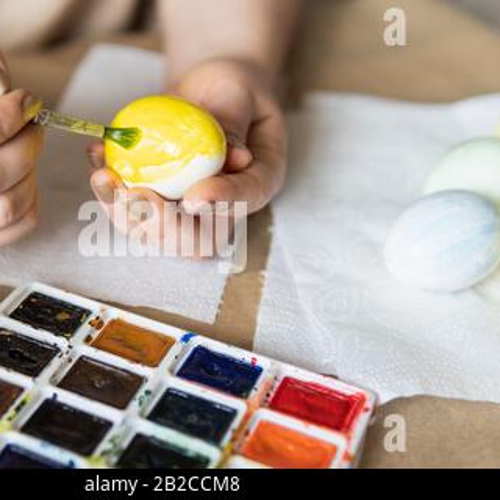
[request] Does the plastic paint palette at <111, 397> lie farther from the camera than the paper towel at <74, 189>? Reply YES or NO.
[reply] NO.
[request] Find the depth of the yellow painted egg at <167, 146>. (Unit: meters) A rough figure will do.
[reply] About 0.56 m.
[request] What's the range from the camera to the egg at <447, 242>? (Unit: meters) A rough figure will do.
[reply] About 0.58 m.
